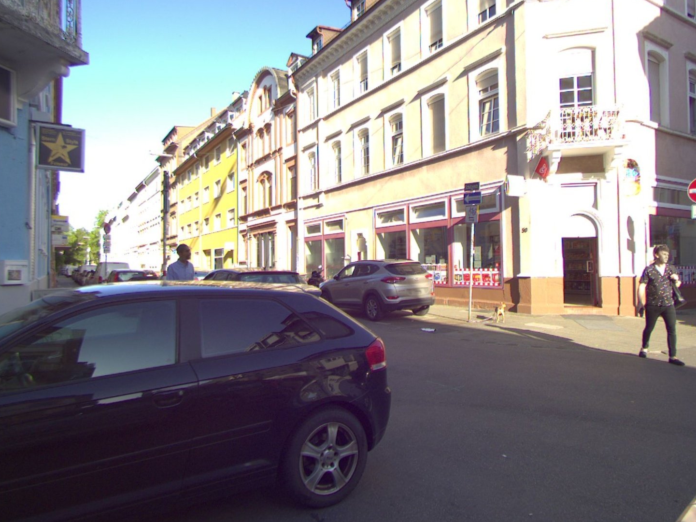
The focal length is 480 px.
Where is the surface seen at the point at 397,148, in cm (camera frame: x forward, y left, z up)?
(1963, -202, 446)

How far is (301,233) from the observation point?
25901 millimetres

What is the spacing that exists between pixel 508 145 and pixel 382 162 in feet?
20.8

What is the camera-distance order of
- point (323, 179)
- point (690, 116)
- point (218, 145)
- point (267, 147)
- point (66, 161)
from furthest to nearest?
point (218, 145), point (267, 147), point (323, 179), point (690, 116), point (66, 161)

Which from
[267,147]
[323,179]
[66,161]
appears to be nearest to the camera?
[66,161]

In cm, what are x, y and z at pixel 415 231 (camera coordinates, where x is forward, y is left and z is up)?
(1818, -254, 109)

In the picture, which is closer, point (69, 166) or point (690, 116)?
point (69, 166)

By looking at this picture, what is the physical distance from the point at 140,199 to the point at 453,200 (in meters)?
69.8

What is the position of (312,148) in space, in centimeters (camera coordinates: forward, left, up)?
(2493, 188, 569)

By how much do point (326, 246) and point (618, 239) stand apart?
44.7ft

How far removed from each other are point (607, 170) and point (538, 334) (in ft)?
19.1

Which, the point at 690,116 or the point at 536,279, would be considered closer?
the point at 536,279

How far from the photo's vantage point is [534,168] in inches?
531

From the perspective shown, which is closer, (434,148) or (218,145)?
(434,148)

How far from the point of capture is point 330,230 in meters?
23.3

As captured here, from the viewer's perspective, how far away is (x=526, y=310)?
1354 cm

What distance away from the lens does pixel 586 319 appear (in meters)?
12.0

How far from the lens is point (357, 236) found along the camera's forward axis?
70.3 feet

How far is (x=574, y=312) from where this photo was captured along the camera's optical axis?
13112 mm

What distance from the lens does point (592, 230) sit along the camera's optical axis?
1340 centimetres

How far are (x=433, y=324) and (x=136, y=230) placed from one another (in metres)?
77.1

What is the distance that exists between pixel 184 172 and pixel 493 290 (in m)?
42.5

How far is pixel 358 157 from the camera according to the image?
21328mm
